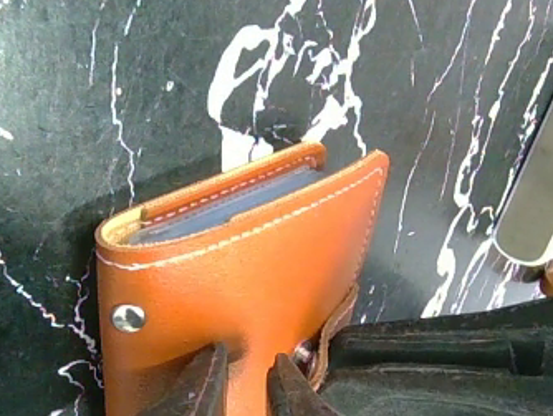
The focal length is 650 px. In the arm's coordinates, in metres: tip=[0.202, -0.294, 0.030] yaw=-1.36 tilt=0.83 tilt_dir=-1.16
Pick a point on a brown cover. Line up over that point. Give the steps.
Brown cover: at (255, 282)
Spot straight below the gripper: (236, 356)
Error right in the image ≈ 0.006 m
Error up in the image ≈ 0.019 m
Image right, in the arm's axes = (cos(yaw), sin(yaw)) = (cos(-1.36), sin(-1.36)) = (0.209, -0.978)
Image up, in the arm's axes = (-sin(yaw), cos(yaw)) = (0.978, 0.209)
Move = error right · image right + error up · image up = 0.006 · (0.209, -0.978) + 0.019 · (0.978, 0.209) = (0.020, -0.002) m
New position = tip + move = (0.202, -0.294) + (0.020, -0.002) = (0.222, -0.296) m
Length of the move = √(0.020² + (-0.002)²) = 0.02010 m
Lined up already (within 0.02 m)? 0.02010 ≥ 0.02, so no
